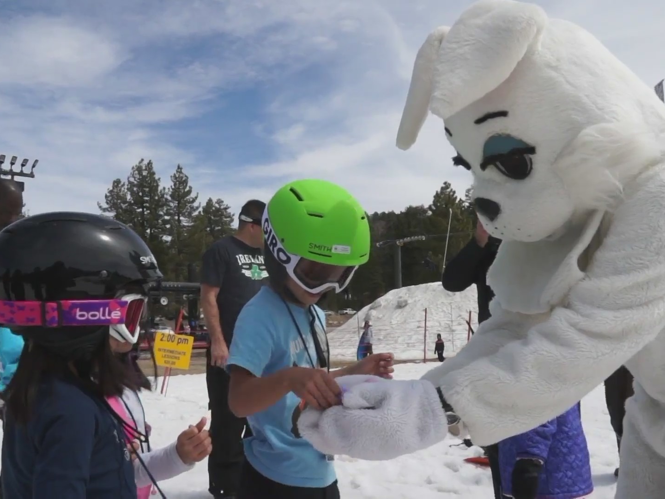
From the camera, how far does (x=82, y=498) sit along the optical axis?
1.53 m

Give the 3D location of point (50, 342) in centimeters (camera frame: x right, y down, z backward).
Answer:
(-88, 29, -178)

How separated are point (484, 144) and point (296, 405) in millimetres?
1165

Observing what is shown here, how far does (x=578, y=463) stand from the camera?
2625mm

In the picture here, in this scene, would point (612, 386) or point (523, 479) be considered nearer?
point (523, 479)

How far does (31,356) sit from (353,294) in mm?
54719

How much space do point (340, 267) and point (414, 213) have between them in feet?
167

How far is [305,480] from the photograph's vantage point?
2.14 m

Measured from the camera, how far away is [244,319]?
2174 mm

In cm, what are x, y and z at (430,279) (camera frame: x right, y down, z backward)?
(796, 246, -4828)

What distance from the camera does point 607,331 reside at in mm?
1303

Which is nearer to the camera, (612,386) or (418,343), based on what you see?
(612,386)

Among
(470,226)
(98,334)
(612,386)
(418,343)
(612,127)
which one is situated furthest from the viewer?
(470,226)

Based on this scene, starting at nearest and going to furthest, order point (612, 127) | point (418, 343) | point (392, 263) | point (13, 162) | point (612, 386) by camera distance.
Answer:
point (612, 127)
point (612, 386)
point (13, 162)
point (418, 343)
point (392, 263)

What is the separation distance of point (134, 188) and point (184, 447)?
1867 inches

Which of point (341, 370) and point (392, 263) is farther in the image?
point (392, 263)

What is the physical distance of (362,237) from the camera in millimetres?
2233

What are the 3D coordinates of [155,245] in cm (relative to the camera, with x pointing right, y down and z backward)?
(-1321, -33, -4314)

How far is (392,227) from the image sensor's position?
54.4 meters

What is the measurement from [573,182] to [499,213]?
0.19 metres

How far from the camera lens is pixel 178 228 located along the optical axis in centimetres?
4666

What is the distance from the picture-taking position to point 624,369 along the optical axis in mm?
3275

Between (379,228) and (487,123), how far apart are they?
57.8 metres
